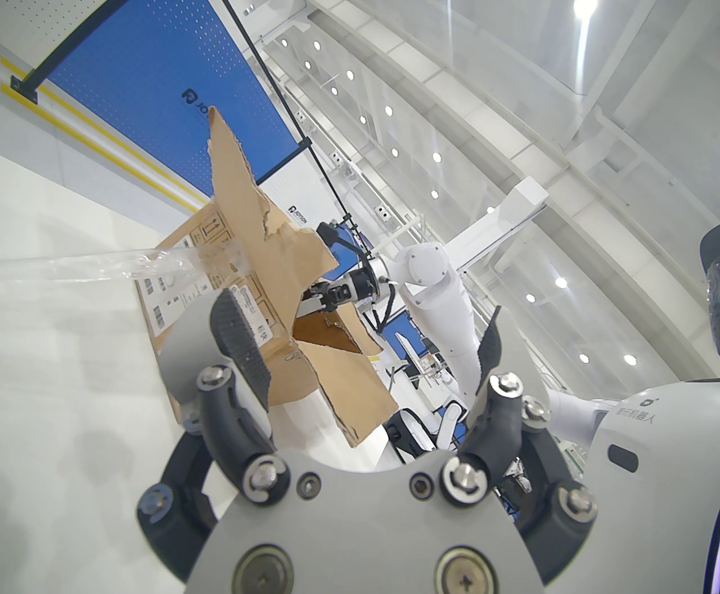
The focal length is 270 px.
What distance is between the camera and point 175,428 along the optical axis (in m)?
0.278

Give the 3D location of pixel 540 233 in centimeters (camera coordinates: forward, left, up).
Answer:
(521.1, -344.0, 127.2)

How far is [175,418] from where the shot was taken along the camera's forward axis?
0.285 m

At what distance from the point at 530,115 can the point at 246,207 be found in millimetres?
5978

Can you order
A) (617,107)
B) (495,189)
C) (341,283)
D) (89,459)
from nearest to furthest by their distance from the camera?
(89,459) → (341,283) → (617,107) → (495,189)

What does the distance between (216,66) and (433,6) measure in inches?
207.44

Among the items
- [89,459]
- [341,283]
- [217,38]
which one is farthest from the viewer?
[217,38]

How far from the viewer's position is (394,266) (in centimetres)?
46.0

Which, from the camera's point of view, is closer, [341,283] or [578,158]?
[341,283]

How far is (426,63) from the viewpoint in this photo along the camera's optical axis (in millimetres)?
5289

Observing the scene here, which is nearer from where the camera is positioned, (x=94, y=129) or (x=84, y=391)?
(x=84, y=391)

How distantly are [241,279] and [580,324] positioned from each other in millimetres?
7009

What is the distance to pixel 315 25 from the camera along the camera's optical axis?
6669 mm

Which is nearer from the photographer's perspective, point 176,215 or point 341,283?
point 341,283

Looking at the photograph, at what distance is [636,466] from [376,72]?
320.60 inches

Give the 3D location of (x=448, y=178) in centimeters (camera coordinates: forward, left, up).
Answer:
(607.9, -187.5, 273.0)

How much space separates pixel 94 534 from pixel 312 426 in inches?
15.24

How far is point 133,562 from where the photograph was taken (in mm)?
176

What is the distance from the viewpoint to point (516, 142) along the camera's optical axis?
185.37 inches

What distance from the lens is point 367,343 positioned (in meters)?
0.630

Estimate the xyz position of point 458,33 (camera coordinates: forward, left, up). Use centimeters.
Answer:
(450.1, -164.5, 474.4)

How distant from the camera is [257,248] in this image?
10.85 inches

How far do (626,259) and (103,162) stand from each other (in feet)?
20.696
